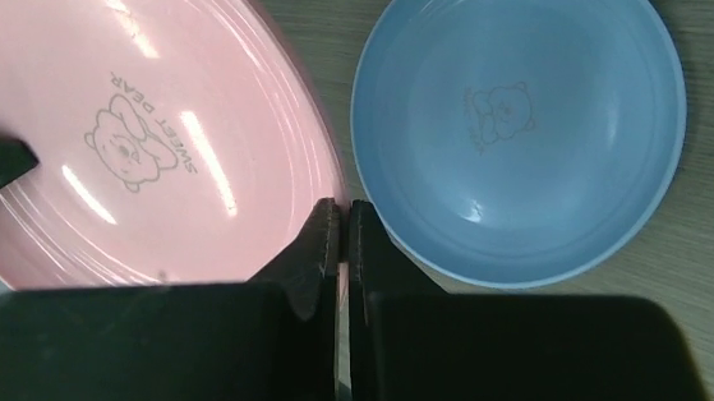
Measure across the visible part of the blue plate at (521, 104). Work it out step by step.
Real size ≈ 19.5 cm
Opposite edges: (351, 114), (685, 114)
Apparent size = 685 − 351 = 334 px
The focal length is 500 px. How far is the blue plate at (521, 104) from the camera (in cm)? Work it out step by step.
Depth = focal length × real size / apparent size = 500 × 19.5 / 334 = 29.2 cm
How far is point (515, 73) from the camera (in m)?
0.296
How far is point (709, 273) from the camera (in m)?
0.242
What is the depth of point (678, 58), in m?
0.247
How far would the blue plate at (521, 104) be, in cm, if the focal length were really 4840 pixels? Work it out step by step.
Depth = focal length × real size / apparent size = 4840 × 19.5 / 334 = 282.6 cm
